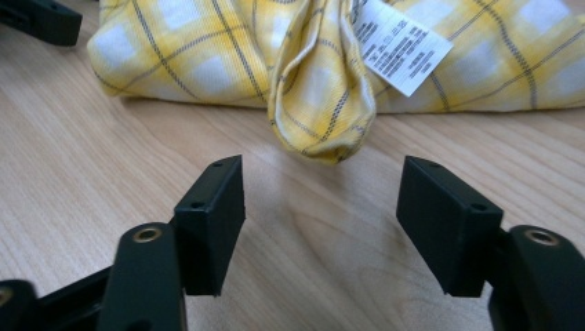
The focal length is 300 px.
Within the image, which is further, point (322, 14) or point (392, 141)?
point (392, 141)

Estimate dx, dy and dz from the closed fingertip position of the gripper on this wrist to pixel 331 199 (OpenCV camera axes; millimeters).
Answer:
(6, 6, 0)

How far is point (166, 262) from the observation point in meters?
0.056

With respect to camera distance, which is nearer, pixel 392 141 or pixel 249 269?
pixel 249 269

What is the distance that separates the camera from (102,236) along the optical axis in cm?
10.9

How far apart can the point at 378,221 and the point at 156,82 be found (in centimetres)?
10.8

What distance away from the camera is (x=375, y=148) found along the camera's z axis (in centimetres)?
12.4

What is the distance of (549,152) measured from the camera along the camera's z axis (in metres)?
0.119

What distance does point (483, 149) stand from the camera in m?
0.122

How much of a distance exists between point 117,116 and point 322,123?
0.334ft

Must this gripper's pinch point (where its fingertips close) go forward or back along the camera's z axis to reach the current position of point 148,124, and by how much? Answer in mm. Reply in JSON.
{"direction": "forward", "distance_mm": 23}

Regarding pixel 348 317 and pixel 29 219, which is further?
pixel 29 219

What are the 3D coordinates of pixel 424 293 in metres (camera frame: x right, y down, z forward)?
(0.041, 0.040, 0.093)

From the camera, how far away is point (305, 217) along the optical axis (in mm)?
108

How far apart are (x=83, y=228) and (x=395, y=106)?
0.133 metres

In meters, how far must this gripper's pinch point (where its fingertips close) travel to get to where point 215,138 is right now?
0.048

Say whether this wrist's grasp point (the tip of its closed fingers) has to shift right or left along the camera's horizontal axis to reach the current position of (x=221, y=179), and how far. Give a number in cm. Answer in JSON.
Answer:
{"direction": "left", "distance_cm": 2.7}

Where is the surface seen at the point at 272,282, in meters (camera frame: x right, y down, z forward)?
(-0.006, 0.038, 0.097)

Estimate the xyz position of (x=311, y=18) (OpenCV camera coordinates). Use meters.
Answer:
(0.007, -0.051, 0.104)

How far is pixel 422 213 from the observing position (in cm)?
7.9

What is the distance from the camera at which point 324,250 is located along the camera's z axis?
0.101m

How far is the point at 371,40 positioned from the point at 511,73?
0.056m

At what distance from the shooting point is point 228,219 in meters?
0.078

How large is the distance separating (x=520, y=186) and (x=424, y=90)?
0.169ft

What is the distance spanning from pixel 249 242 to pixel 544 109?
0.453 ft
